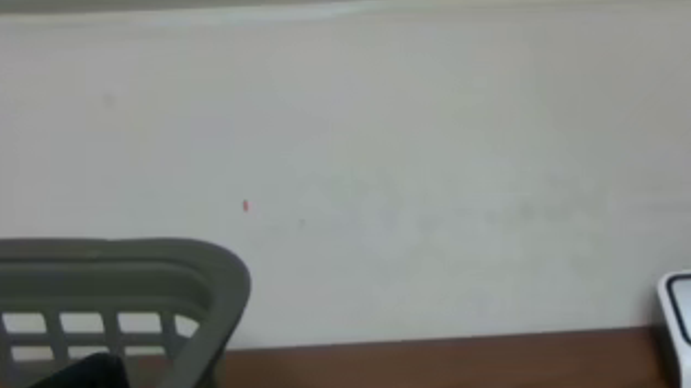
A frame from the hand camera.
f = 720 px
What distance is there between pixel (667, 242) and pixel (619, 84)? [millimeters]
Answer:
roughly 182 millimeters
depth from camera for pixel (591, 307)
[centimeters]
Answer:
roughly 73.9 centimeters
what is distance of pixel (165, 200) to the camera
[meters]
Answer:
roughly 0.744 meters
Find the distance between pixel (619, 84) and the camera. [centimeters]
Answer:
roughly 63.5 centimeters
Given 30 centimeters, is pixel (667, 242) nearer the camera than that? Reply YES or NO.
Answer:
NO
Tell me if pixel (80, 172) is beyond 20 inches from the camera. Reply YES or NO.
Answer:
YES
